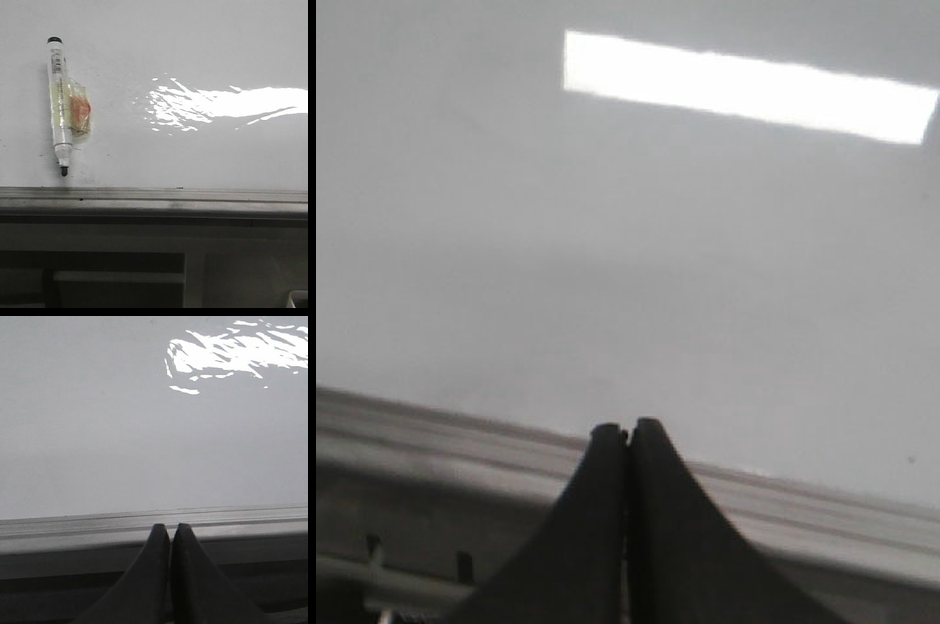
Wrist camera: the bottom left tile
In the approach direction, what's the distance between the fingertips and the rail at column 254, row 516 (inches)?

Approximately 2.6 in.

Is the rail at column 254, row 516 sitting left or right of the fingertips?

That's right.

